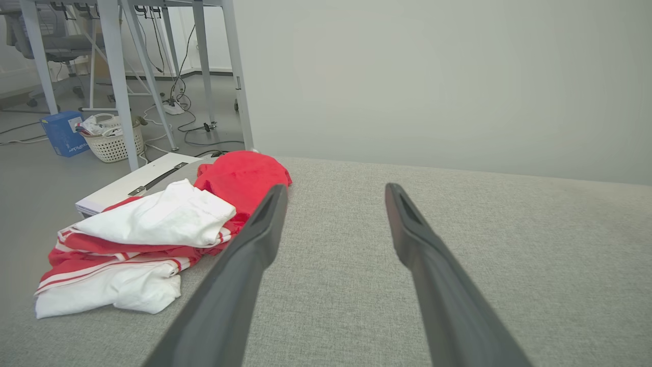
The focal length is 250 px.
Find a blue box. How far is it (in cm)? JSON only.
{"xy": [69, 143], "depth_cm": 118.2}
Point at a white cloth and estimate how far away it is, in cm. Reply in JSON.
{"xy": [180, 215], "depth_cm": 22.3}
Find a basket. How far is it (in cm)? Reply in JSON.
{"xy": [107, 146], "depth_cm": 111.9}
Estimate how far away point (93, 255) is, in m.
0.26
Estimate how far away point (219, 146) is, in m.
1.35
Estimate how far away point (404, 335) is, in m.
0.20
